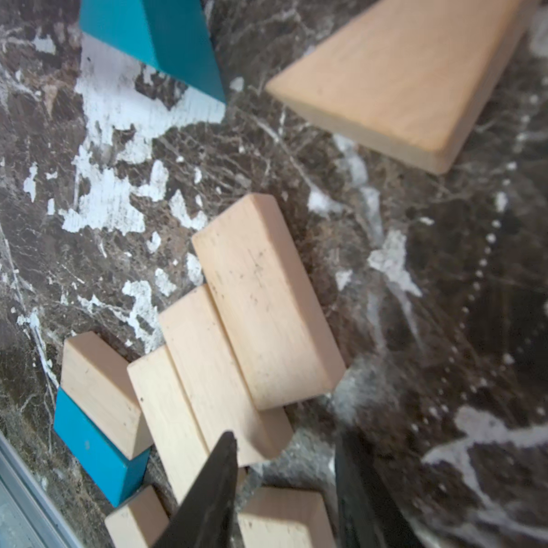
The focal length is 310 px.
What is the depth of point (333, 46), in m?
0.061
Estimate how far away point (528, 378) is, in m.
0.076
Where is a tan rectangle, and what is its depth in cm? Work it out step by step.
Position in the image: (292, 364)
Endpoints: (222, 319), (311, 284)
Apparent span = √((311 − 222)² + (319 − 284)²) = 96 px
True span ≈ 3.1 cm
Depth = focal length × true span / apparent span = 310 × 3.1 / 96 = 10.0 cm
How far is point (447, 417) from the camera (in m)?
0.087
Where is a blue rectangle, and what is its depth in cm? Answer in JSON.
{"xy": [115, 472], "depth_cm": 14.9}
